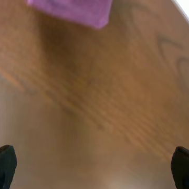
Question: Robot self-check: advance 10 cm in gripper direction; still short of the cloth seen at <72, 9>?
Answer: yes

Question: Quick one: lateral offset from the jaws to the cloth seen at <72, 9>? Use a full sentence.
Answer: Compared with the fingertips, the cloth seen at <72, 9> sits off to the side by 1.2 in left.

